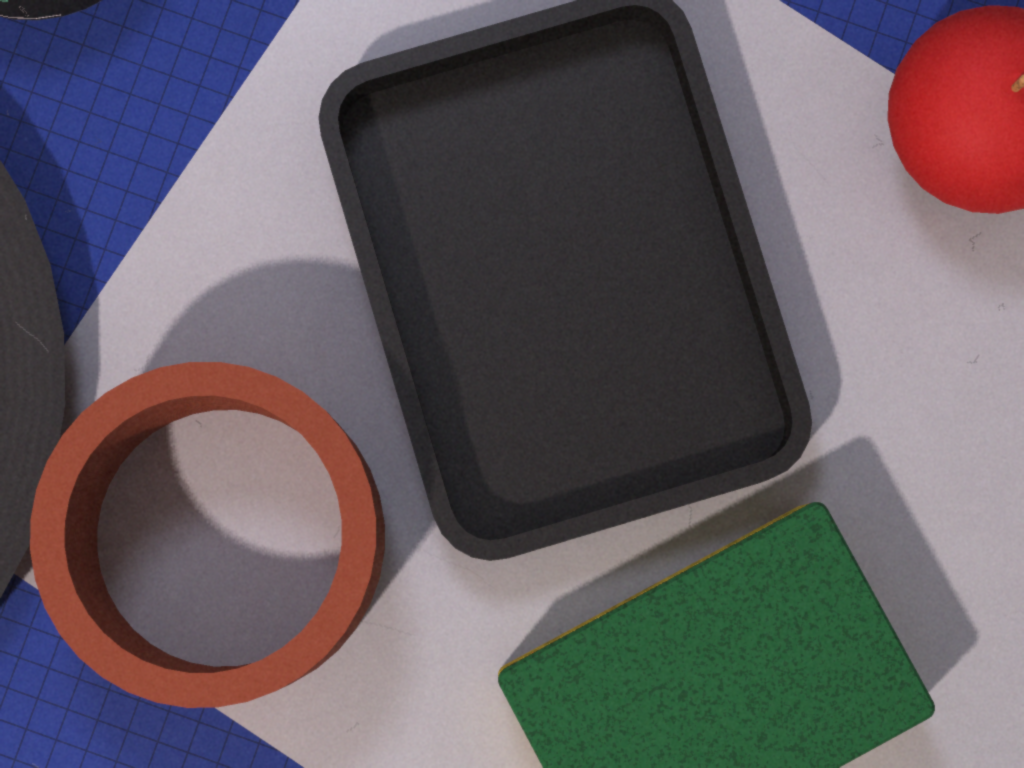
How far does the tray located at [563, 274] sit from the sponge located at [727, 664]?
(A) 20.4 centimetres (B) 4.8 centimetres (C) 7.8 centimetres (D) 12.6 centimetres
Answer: D
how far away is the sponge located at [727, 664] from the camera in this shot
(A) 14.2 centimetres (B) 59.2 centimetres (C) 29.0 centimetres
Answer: B
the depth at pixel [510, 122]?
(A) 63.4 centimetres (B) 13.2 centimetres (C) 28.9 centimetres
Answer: A
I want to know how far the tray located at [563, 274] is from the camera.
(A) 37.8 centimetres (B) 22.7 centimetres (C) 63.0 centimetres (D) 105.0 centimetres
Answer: C
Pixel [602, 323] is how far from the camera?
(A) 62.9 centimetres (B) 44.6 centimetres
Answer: A
